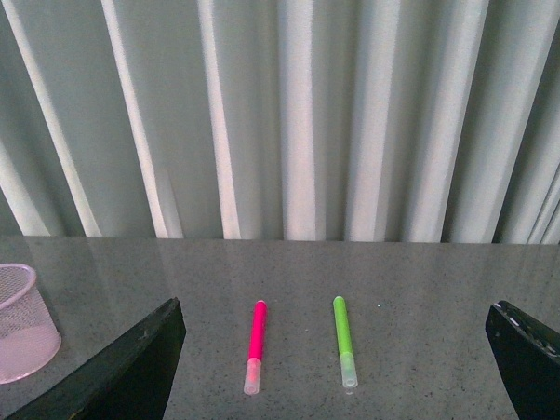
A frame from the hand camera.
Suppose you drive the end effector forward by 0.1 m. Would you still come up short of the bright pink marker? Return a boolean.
True
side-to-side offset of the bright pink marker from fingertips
Left 0.06 m.
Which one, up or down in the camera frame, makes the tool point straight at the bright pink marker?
Down.
